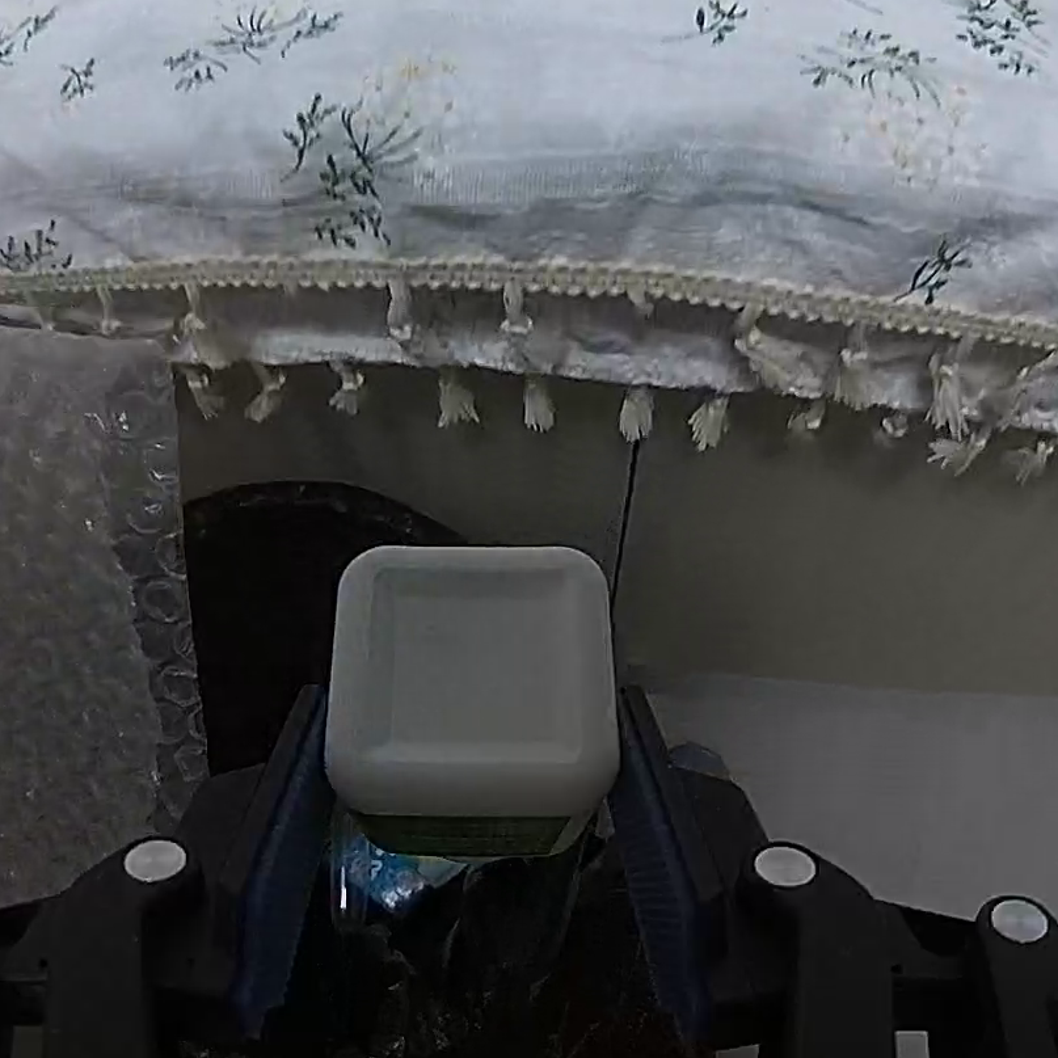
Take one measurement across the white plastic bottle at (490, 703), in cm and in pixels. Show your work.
Actual size ≈ 3.9 cm
Edges: (327, 703), (616, 703)
Size in the image = 616 − 327 = 289 px
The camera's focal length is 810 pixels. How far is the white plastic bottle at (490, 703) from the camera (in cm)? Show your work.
Distance from the camera = focal length × actual size ÷ size in the image = 810 × 3.9 ÷ 289 = 10.9 cm
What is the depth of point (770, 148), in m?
0.152
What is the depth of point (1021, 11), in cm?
16.3
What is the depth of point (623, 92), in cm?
15.7
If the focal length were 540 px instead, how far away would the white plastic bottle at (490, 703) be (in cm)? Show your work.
Distance from the camera = focal length × actual size ÷ size in the image = 540 × 3.9 ÷ 289 = 7.3 cm
